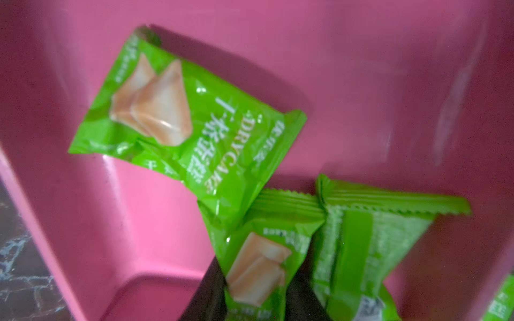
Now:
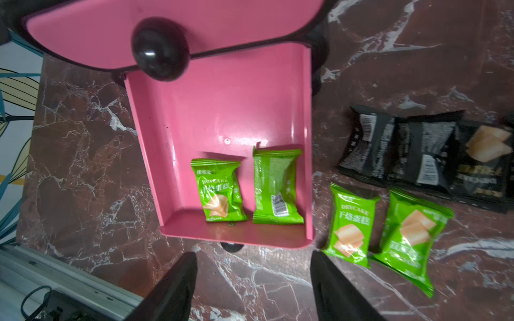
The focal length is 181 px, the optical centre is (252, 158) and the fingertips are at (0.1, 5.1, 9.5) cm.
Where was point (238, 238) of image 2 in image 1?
out of view
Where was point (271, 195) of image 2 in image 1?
[363, 296]
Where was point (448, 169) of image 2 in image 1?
out of view
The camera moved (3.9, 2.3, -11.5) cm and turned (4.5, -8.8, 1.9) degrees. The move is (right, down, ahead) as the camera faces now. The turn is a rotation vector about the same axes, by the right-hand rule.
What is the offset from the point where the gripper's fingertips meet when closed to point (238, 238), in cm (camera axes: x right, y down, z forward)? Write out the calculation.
Same point in image 1: out of view, so can't triangulate
Estimated depth ≈ 18.4 cm
Right of the camera ≈ -1.4 cm
Down from the camera ≈ 7.7 cm
Offset = (right, down, depth) − fingertips = (-1.4, 7.7, 18.4) − (0.1, 5.1, 9.5) = (-1.5, 2.6, 8.9) cm
Would the fingertips close on that exact spot? no
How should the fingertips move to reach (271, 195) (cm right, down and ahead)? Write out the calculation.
Same point in image 1: (363, 296)
Lens distortion: small
Without the rotation = (363, 296) rotated by (-4.5, 8.8, -1.9) degrees = (422, 335)
Disparity in x = 422 − 271 = 151 px
Pixels from centre = 422 − 252 = 170 px
Depth = (focal length × move right − pixels from centre × move ahead) / disparity = (181 × 3.9 − 170 × (-11.5)) / 151 = (705.9 − (-1955)) / 151 = 2660.9 / 151 = 17.6 cm
Right of the camera ≈ 1.8 cm
Down from the camera ≈ 3.4 cm
Offset = (right, down, depth) − fingertips = (1.8, 3.4, 17.6) − (0.1, 5.1, 9.5) = (1.7, -1.7, 8.1) cm
Would the fingertips close on that exact spot? no
